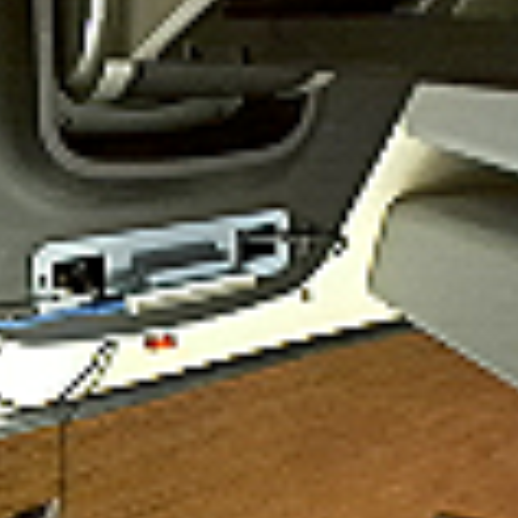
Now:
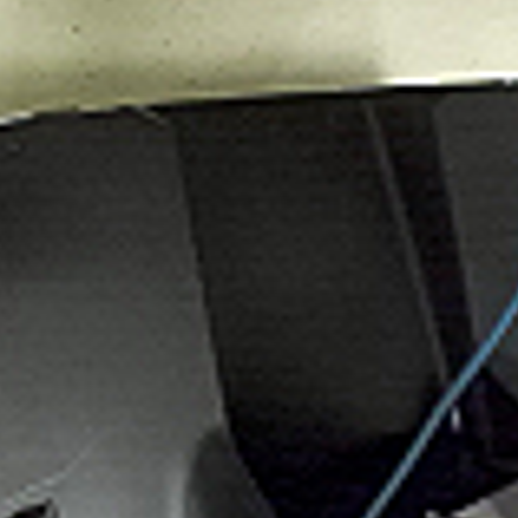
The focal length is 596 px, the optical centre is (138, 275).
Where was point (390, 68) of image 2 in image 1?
out of view
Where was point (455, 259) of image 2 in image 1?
out of view
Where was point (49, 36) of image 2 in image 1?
out of view
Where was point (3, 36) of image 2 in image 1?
out of view
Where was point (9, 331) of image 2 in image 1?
out of view
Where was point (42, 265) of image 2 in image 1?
out of view
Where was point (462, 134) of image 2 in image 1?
out of view
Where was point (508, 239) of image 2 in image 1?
out of view
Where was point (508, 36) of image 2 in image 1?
out of view
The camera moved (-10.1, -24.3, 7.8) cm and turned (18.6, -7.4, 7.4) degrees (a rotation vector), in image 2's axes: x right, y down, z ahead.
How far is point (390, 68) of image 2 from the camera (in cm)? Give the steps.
Same point in image 1: out of view, so can't triangulate
Estimated depth ~ 72.5 cm
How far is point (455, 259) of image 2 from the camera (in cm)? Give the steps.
Same point in image 1: out of view, so can't triangulate
Estimated depth ~ 40.5 cm
